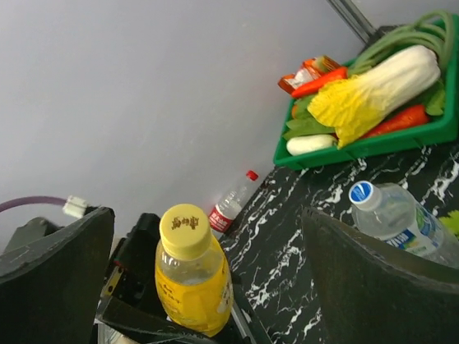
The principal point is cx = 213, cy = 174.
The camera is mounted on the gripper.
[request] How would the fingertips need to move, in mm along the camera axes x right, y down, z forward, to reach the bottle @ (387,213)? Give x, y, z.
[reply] (197, 25, 208)
